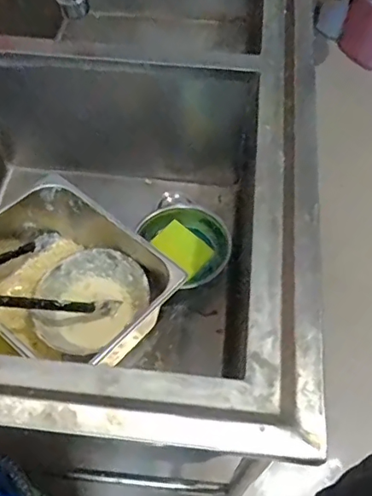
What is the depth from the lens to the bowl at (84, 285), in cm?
89.8
